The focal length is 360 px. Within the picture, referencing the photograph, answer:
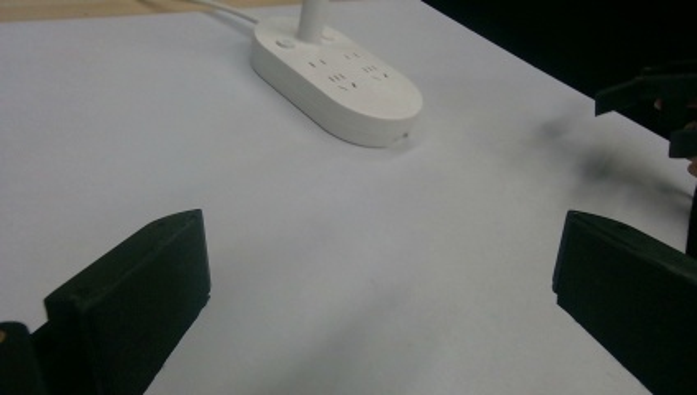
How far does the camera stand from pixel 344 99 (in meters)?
0.280

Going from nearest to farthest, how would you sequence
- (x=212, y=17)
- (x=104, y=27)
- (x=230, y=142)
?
(x=230, y=142), (x=104, y=27), (x=212, y=17)

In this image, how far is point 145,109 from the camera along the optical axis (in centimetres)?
25.7

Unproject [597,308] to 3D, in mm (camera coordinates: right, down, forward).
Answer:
(54, 24, 77)

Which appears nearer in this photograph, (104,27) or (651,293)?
(651,293)

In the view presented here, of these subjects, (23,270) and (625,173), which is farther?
(625,173)

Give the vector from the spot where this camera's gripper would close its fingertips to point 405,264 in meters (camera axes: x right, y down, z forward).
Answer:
(0.026, 0.035, 0.113)

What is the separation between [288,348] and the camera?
6.78 inches

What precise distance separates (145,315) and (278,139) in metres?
0.220

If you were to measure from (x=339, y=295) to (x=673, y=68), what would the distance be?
0.382 m

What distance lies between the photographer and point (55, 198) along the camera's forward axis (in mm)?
192

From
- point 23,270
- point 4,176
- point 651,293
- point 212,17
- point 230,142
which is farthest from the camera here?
point 212,17

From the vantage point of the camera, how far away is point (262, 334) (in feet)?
0.568

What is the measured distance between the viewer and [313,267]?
0.206 m

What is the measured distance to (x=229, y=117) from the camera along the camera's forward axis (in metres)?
0.276

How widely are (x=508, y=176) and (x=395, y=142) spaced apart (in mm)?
112

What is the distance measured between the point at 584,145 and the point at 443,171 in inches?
8.91

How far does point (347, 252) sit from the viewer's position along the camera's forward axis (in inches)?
8.67

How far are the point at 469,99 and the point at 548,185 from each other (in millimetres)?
136

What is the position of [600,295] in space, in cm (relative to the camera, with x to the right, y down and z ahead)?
(5.5, 2.1, 7.7)

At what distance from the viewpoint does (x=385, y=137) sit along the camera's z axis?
0.290 meters

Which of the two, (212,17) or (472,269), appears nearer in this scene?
(472,269)

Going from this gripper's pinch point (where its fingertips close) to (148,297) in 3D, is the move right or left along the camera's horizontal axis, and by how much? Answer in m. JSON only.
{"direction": "left", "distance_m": 0.047}

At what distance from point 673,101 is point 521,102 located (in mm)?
152

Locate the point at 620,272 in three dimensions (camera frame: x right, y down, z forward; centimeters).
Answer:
(5.6, 1.5, 7.2)

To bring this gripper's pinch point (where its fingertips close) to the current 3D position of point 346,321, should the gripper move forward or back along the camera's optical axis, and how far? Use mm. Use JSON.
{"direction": "forward", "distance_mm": 76}

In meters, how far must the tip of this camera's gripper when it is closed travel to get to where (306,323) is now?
0.095
